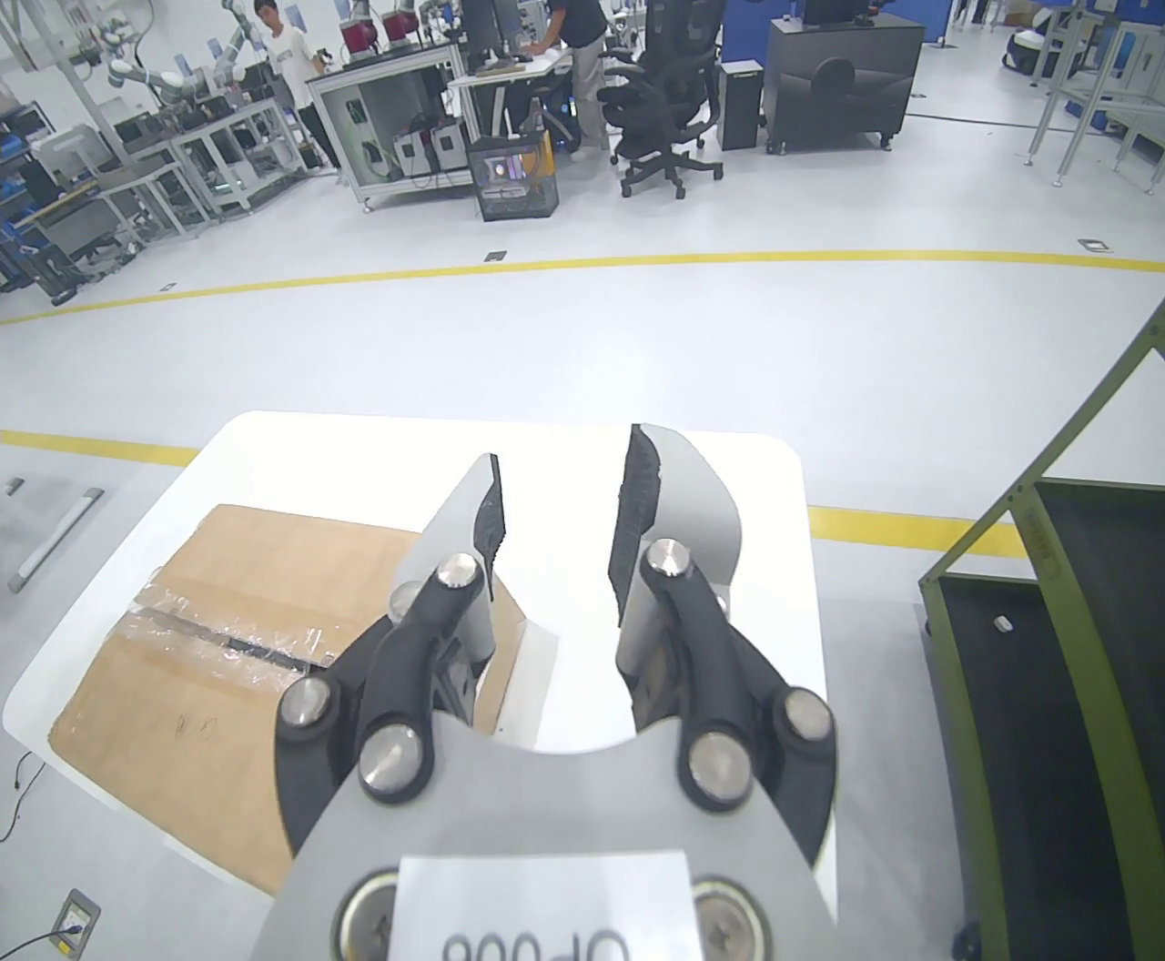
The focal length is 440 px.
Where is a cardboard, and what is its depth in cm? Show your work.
Pixel: (167, 722)
Endpoints: (159, 826), (279, 513)
Span in pixels = sqrt((279 - 159)^2 + (826 - 513)^2) = 335 px
Real span: about 25.6 cm
Distance from the camera = focal length * real span / span in pixels = 440 * 25.6 / 335 = 33.6 cm
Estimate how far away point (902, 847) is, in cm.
68.0
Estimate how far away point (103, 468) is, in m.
1.81
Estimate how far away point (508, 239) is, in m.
2.64
